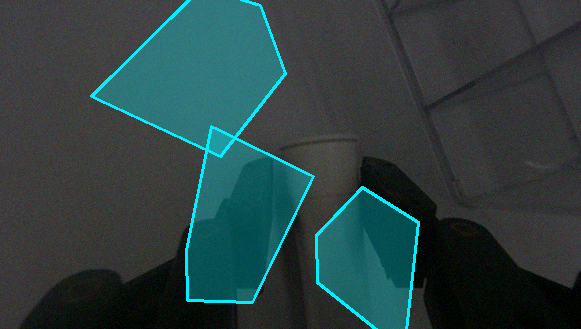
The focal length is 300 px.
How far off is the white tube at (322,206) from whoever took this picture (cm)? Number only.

7.7

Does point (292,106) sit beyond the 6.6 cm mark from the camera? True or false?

true

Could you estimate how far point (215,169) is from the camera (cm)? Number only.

11.1

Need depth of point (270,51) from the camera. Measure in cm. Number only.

11.7

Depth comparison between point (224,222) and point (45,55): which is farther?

point (45,55)

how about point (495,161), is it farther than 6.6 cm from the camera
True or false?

true

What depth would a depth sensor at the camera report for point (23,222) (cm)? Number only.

10.6

